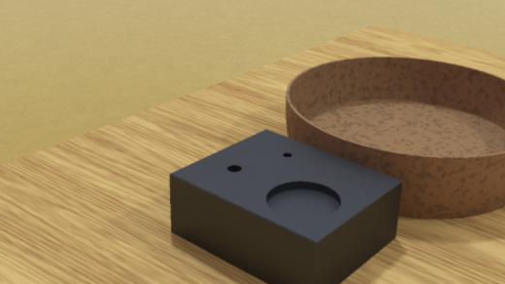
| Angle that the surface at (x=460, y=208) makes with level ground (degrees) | 72 |
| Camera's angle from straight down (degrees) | 64 |
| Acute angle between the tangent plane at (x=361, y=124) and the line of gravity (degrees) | 90 |
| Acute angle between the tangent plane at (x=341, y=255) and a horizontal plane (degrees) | 90 |
